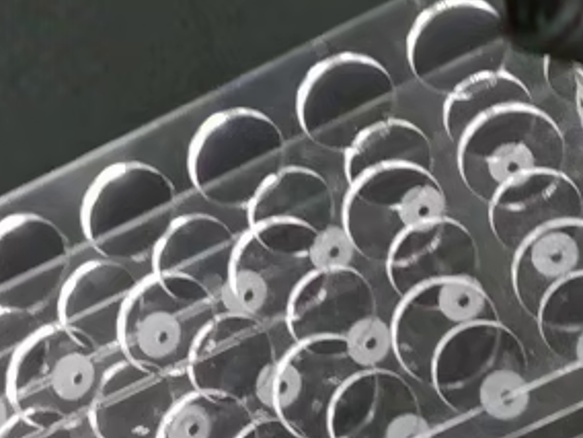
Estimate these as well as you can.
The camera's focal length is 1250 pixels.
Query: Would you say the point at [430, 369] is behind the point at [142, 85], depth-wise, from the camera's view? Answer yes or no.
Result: no
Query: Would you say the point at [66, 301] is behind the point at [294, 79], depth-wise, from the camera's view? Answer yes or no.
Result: yes
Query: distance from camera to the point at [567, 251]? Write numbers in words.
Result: twenty-nine centimetres
